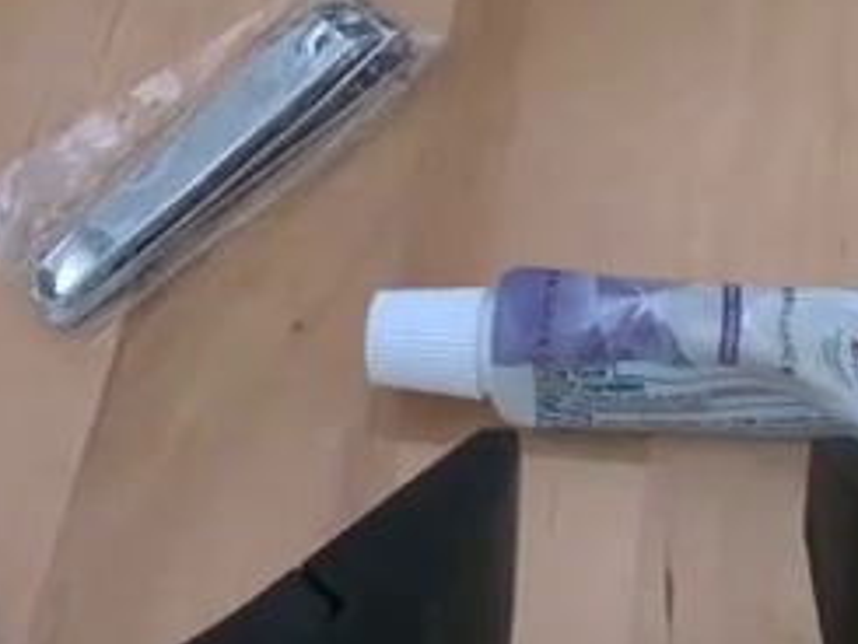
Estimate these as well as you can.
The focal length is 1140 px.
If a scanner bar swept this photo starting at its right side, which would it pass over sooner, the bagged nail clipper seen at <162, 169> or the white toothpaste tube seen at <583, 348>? the white toothpaste tube
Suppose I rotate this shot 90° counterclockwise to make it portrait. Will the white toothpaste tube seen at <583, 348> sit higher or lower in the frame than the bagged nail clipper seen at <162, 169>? higher
